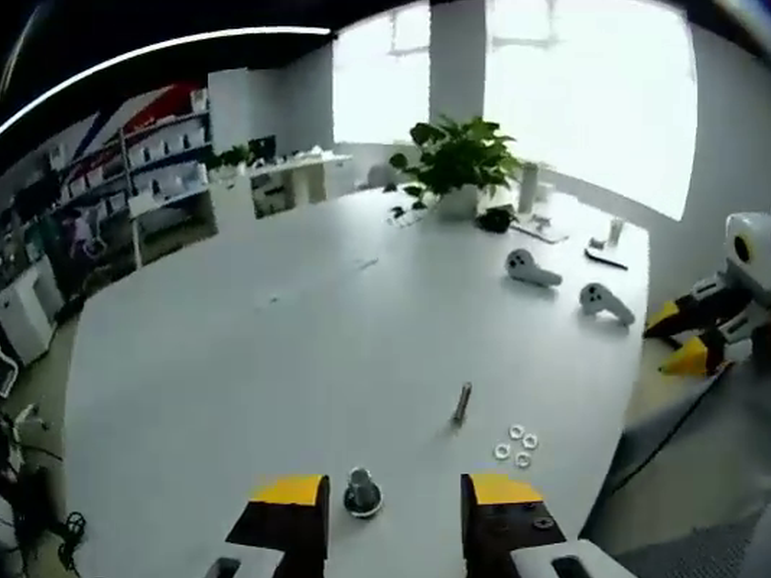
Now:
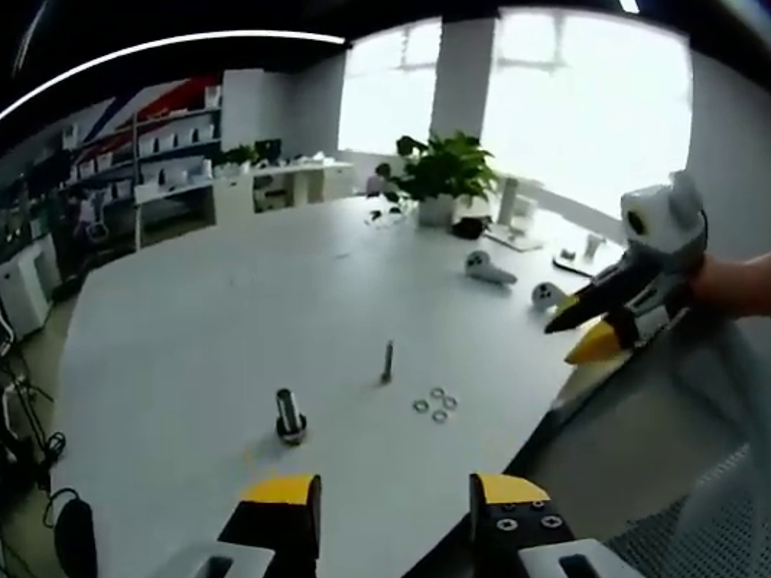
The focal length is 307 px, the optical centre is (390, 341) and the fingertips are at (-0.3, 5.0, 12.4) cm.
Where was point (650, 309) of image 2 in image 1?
[739, 340]
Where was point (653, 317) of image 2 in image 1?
[740, 348]
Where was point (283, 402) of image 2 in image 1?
[358, 482]
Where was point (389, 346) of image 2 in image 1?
[464, 387]
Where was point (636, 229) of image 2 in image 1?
[739, 254]
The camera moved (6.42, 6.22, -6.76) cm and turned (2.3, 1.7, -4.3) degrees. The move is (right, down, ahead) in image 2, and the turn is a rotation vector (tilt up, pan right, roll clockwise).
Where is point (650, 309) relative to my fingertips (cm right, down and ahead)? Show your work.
In image 1: (739, 340)
Lens distortion: too large to triangulate
Estimated depth ≈ 17.7 cm
Right of the camera ≈ 20.6 cm
Down from the camera ≈ -2.5 cm
Offset = (right, down, depth) − fingertips = (20.6, -2.5, 17.7) − (-0.3, 5.0, 12.4) = (20.9, -7.5, 5.3) cm
Between the fingers? no
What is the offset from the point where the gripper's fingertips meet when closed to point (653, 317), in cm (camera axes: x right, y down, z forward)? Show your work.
In image 1: (740, 348)
Lens distortion: too large to triangulate
Estimated depth ≈ 17.6 cm
Right of the camera ≈ 20.8 cm
Down from the camera ≈ -1.9 cm
Offset = (right, down, depth) − fingertips = (20.8, -1.9, 17.6) − (-0.3, 5.0, 12.4) = (21.1, -6.9, 5.2) cm
Between the fingers? no
